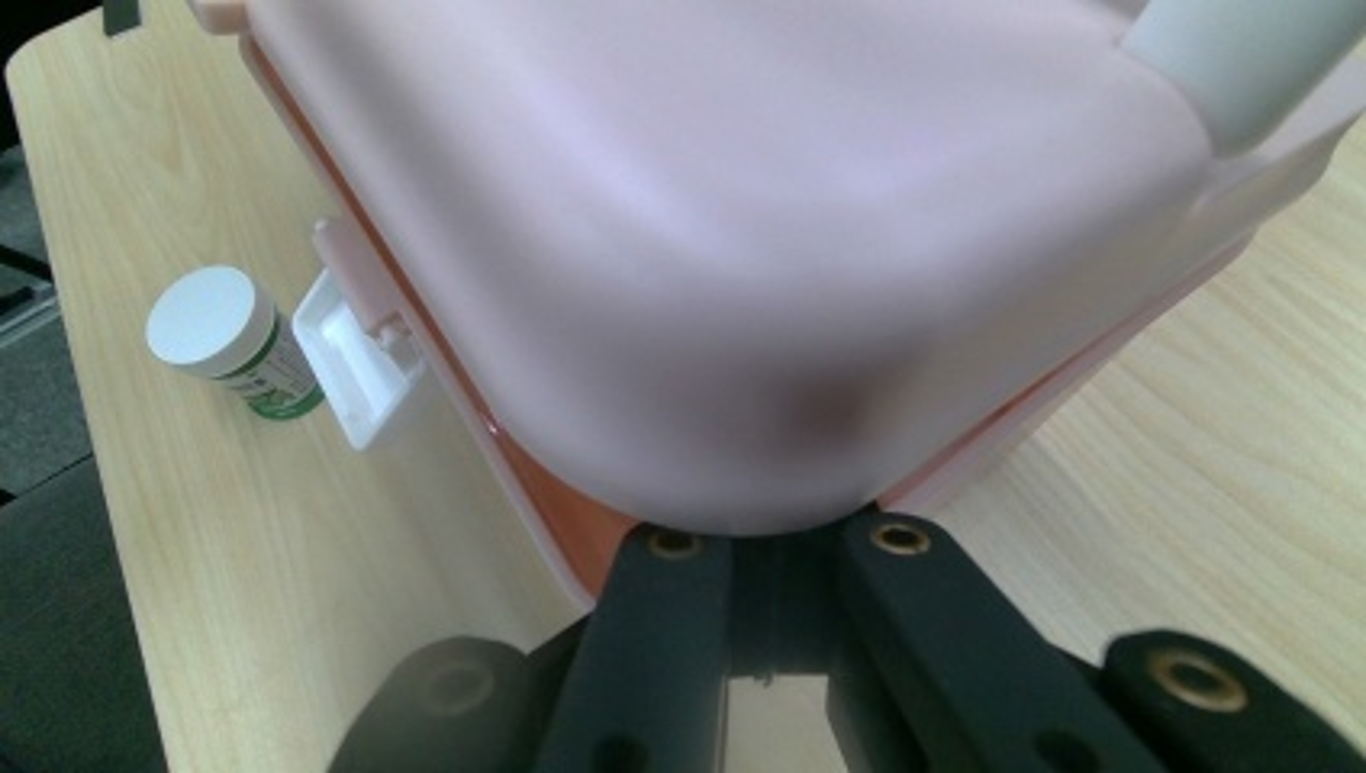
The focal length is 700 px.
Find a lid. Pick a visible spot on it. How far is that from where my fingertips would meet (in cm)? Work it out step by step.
Where the fingertips would meet: pixel (737, 426), depth ≈ 11.2 cm
Lid: pixel (211, 323), depth ≈ 24.6 cm
Ahead = object depth - fingertip depth = 24.6 - 11.2 = 13.4 cm
Right of the fingertips ≈ -17.5 cm
Down from the fingertips ≈ -2.8 cm
Distance = √(ahead² + right² + down²) = √(13.4² + (-17.5)² + (-2.8)²) = 22.2 cm
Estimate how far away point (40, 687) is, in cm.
32.3
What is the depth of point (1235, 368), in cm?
24.8
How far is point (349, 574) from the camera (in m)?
0.255
